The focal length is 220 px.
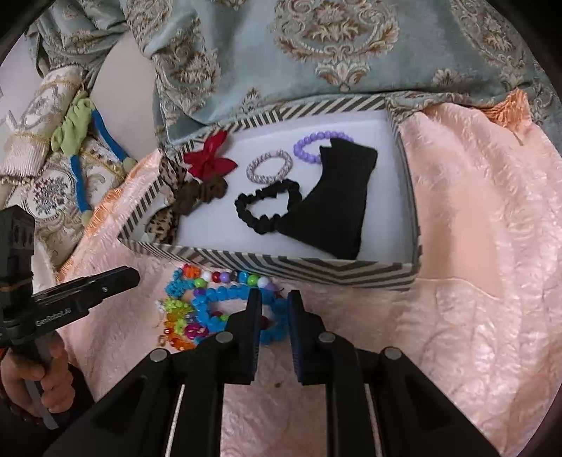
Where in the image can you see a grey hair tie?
[269, 171]

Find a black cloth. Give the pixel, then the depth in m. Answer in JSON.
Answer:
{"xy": [337, 200], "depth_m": 0.128}

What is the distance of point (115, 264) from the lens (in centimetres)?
26.5

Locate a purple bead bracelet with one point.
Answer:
(309, 144)

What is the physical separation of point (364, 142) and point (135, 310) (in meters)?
0.312

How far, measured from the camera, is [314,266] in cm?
11.5

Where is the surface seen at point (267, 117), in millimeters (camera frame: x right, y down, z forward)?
(-6, -178, 276)

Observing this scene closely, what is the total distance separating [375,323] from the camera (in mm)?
108

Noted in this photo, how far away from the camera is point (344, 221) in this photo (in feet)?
0.404

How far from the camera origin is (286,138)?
0.271 m

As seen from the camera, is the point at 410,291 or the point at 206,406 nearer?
the point at 206,406

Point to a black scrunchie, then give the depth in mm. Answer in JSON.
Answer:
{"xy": [267, 207], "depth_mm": 203}

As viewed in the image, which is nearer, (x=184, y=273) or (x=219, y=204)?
(x=184, y=273)

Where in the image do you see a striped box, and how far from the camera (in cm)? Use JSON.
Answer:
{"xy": [316, 271], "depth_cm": 11.9}

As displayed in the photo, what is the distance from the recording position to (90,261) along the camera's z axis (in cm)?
26.4

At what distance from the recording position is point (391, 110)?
169mm

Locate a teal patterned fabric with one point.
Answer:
(316, 46)

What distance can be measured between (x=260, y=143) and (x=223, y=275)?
0.208m

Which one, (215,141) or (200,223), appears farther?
(215,141)

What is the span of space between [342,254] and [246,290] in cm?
7.2

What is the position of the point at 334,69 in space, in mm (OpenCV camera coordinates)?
(95, -259, 242)

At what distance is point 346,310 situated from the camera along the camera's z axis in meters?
0.120

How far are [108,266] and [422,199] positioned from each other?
1.341 feet
